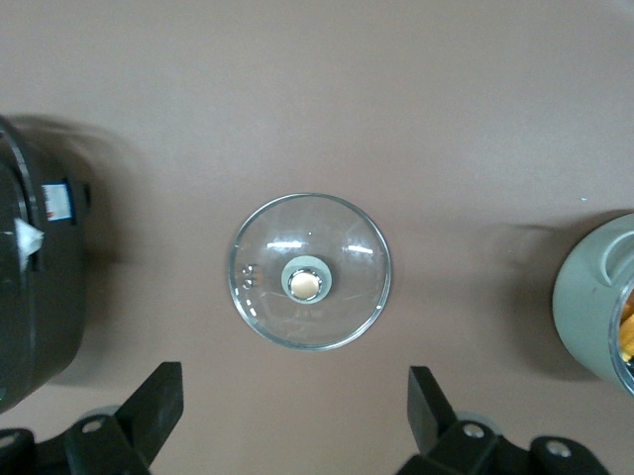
The lid seen at 309,271 sits 52.0 cm from the camera.
The spot at 432,165 lies at roughly 54.3 cm from the camera.
In the depth comparison of the pot seen at 594,307 and the spot at 209,115, the closer one is the pot seen at 594,307.
The distance from the lid seen at 309,271 to the spot at 435,449 is 42.7 cm.
The range from the camera to the spot at 475,211 is 55.1 cm.
The spot at 435,449 has a depth from the camera of 9.6 cm.
From the lens, the spot at 44,412 is about 63.1 cm away.
The direct distance between the spot at 209,115 and the pot seen at 594,307 works out to 56.0 cm.
